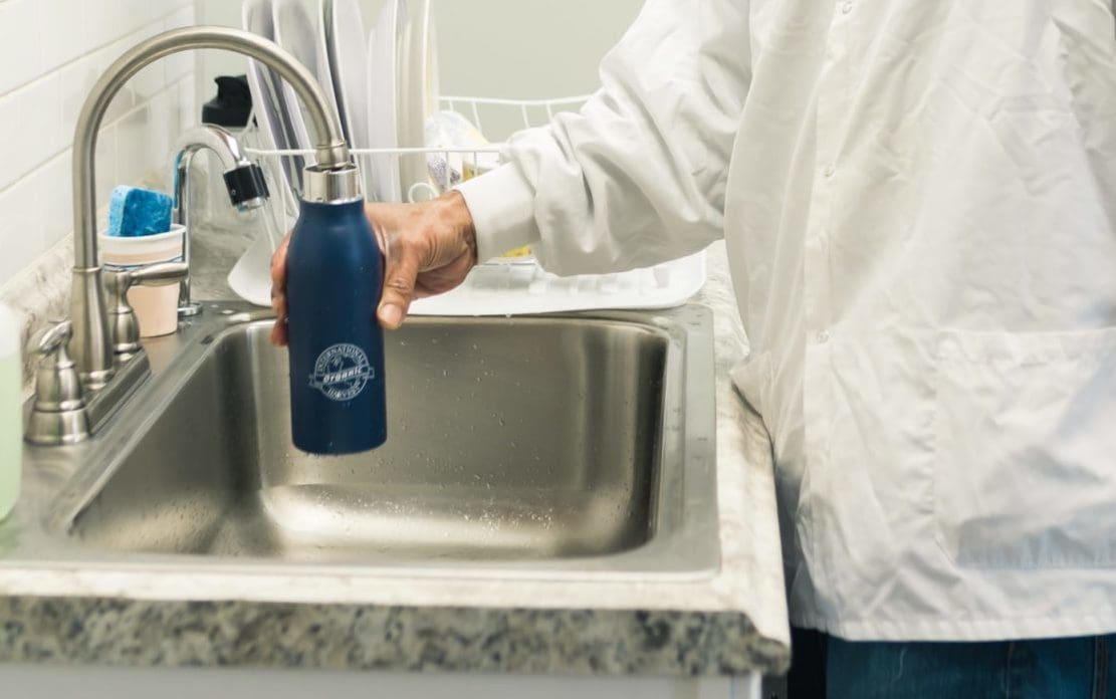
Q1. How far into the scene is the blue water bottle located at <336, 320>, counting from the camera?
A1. 165.9 cm

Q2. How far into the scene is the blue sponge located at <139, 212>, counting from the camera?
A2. 195.4 cm

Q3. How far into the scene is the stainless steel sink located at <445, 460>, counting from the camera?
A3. 204.4 cm

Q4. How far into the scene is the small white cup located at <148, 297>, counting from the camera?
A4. 197.3 cm

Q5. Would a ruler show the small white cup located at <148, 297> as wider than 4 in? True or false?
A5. False

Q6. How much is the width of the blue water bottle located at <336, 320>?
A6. 6.6 cm

